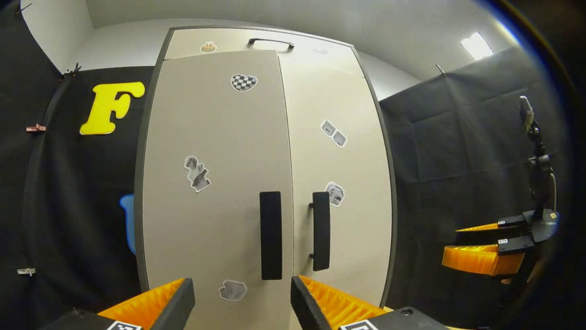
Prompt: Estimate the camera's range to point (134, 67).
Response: I'd estimate 742 millimeters.

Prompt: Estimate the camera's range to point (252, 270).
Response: I'd estimate 266 millimeters.

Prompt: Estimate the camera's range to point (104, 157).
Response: I'd estimate 603 millimeters.

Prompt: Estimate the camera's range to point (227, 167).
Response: I'd estimate 296 millimeters.

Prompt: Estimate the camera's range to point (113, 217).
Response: I'd estimate 589 millimeters.

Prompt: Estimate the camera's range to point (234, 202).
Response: I'd estimate 286 millimeters.

